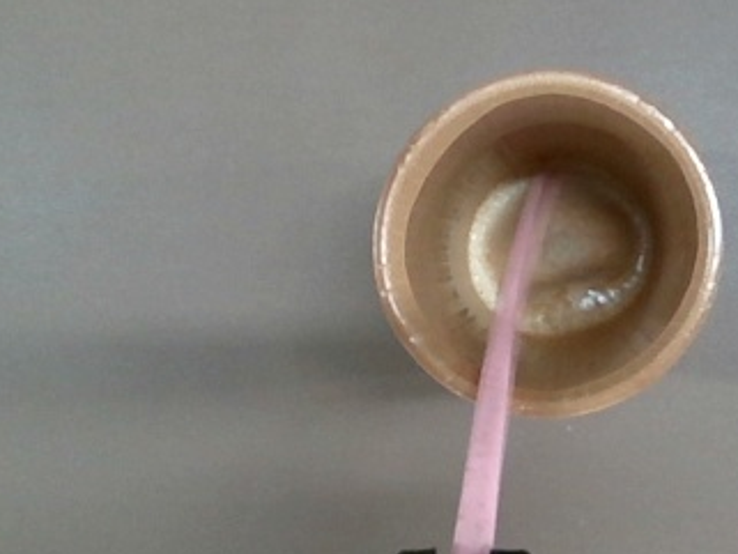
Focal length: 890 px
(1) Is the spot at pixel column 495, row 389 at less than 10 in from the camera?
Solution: Yes
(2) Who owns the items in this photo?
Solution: The photo doesn't show who owns them, so I can't tell.
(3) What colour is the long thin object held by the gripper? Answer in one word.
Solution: Pink
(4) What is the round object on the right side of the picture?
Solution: It is a cup seen from above.
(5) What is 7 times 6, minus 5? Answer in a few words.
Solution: It is 37.
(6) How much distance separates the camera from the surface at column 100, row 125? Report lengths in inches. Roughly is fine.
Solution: It's roughly 14 in from the lens.
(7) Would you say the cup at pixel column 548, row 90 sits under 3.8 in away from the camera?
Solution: No
